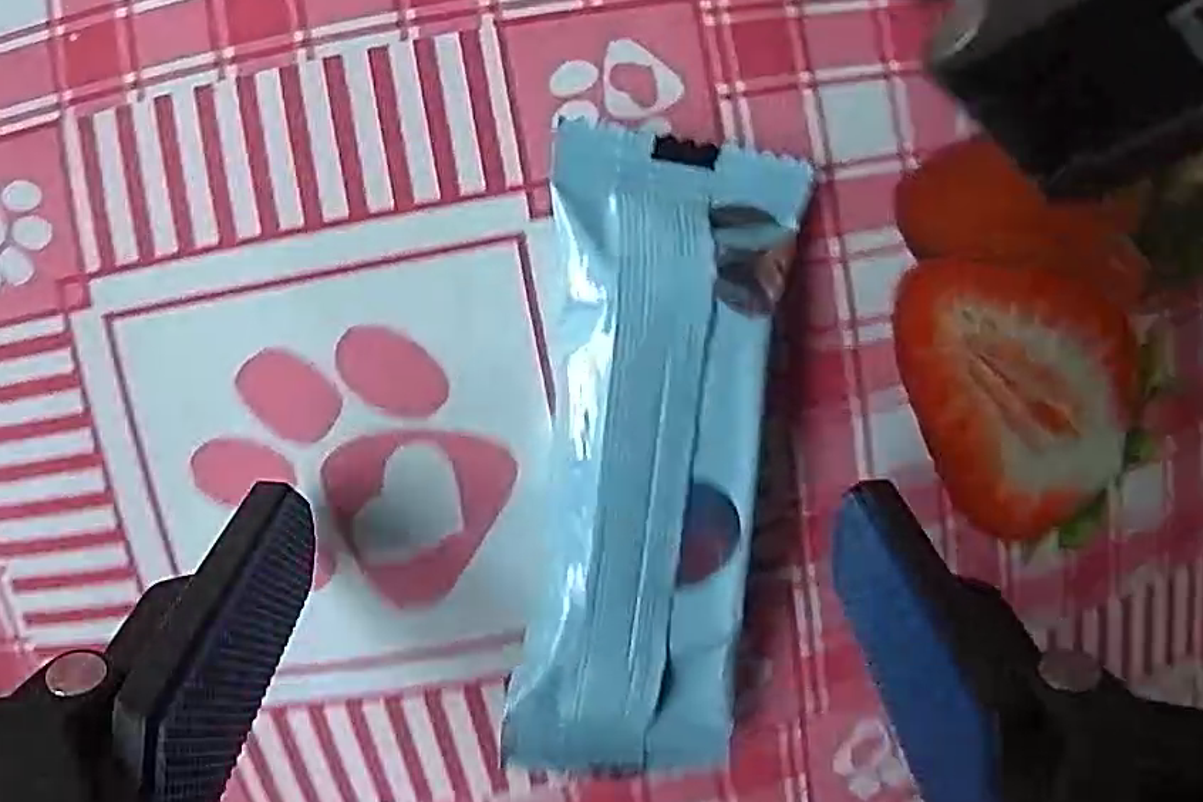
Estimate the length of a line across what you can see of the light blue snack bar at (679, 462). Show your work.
Real span ≈ 3.0 cm
Opposite edges: (549, 443), (760, 474)
Span in pixels = sqrt((760 - 549)^2 + (474 - 443)^2) = 213 px
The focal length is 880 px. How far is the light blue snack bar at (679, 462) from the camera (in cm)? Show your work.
Depth = focal length * real span / span in pixels = 880 * 3.0 / 213 = 12.4 cm
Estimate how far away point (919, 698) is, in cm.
8.2
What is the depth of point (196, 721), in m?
0.074
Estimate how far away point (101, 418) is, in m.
0.118
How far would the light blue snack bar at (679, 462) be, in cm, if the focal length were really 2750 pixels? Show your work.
Depth = focal length * real span / span in pixels = 2750 * 3.0 / 213 = 38.7 cm
